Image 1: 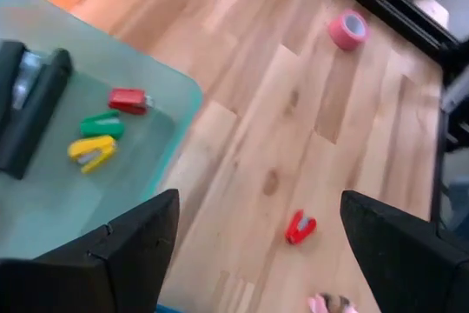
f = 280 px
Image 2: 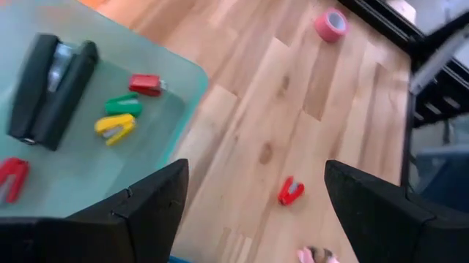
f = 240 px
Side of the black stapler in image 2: left.
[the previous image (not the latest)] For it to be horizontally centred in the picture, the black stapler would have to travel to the right.
